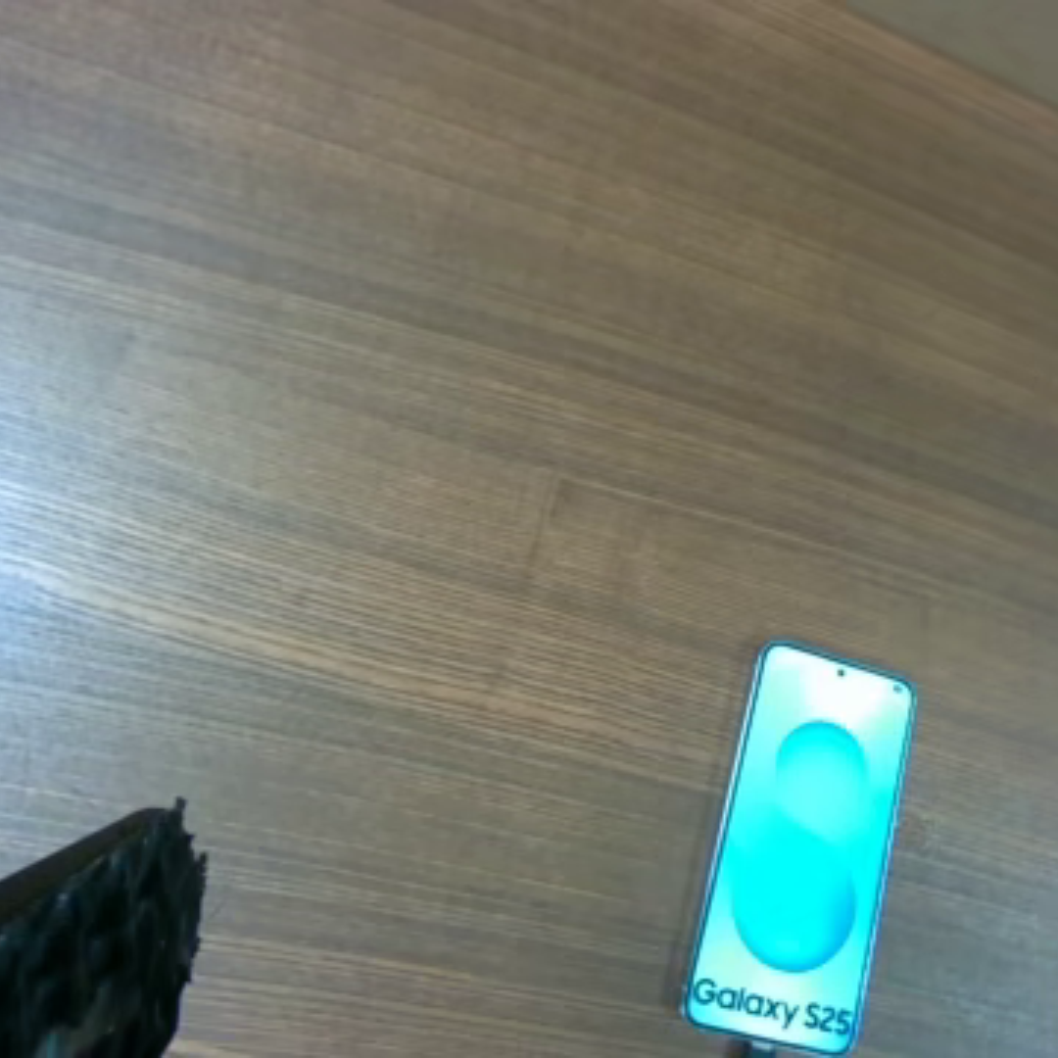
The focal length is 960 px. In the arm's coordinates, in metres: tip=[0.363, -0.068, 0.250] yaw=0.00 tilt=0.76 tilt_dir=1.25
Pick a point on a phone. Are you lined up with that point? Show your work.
Phone: pixel (812, 803)
Where the gripper would land if it went straight down: (447, 801)
Offset right in the image ≈ 0.141 m
Offset up in the image ≈ -0.001 m
Image right, in the arm's axes = (cos(yaw), sin(yaw)) = (cos(0.00), sin(0.00)) = (1.000, 0.000)
Image up, in the arm's axes = (-sin(yaw), cos(yaw)) = (0.000, 1.000)
Move = offset right · image right + offset up · image up = 0.141 · (1.000, 0.000) + (-0.001) · (0.000, 1.000) = (0.141, -0.001) m
New position = tip + move = (0.363, -0.068) + (0.141, -0.001) = (0.504, -0.069) m
Length of the move = √(0.141² + (-0.001)²) = 0.141 m
Lined up (within 0.02 m)? 0.141 ≥ 0.02, so no
